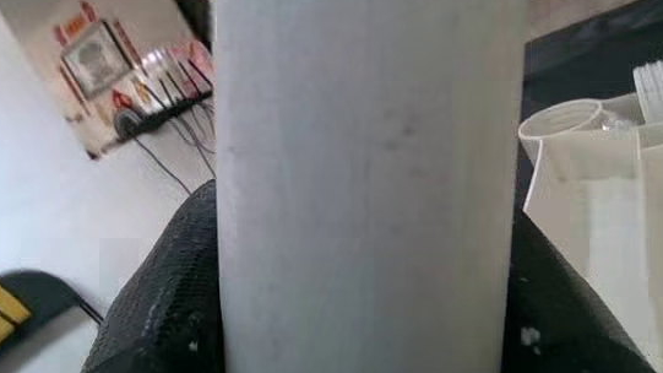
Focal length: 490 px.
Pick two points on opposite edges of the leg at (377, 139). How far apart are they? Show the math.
Physical size ≈ 3.6 cm
Edge pixels: (217, 139), (515, 139)
Size in pixels = 515 - 217 = 298 px
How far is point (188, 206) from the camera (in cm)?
7.5
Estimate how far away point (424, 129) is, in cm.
5.4
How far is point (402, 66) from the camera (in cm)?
5.3
